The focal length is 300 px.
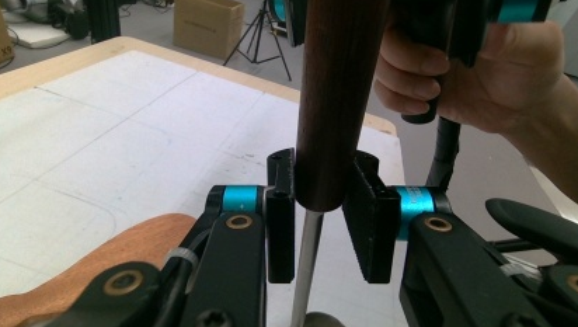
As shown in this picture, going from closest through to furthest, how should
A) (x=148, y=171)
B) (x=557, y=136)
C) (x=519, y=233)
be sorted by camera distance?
(x=557, y=136), (x=148, y=171), (x=519, y=233)

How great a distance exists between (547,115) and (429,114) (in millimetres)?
94

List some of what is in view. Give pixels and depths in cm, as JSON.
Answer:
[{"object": "thin metal shaft", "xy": [306, 263], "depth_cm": 12.3}]

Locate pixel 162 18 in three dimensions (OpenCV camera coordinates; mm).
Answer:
(-1099, -1251, 2597)

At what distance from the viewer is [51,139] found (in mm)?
325

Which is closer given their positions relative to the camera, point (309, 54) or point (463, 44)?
point (309, 54)

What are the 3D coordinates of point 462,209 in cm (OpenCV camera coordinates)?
(85.1, 22.8, 148.6)

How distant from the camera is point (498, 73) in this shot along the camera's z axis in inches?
7.73

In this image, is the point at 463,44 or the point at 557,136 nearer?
the point at 463,44

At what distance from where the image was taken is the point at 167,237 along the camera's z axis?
255 millimetres

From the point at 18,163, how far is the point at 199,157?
0.17 meters

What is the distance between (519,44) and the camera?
17.1cm

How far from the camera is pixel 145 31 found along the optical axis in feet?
7.50

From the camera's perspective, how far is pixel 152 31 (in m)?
2.32

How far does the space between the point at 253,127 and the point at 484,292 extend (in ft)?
1.32

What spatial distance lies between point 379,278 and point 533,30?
179mm

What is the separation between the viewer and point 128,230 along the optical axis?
250 millimetres

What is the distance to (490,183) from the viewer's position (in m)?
1.76
